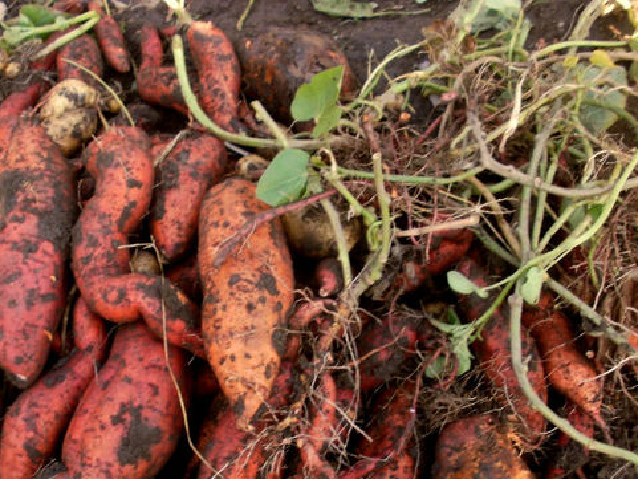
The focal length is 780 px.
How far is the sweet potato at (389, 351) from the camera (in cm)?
59.4
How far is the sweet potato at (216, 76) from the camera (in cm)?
68.8
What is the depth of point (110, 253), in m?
0.60
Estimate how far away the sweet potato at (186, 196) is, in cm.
62.7
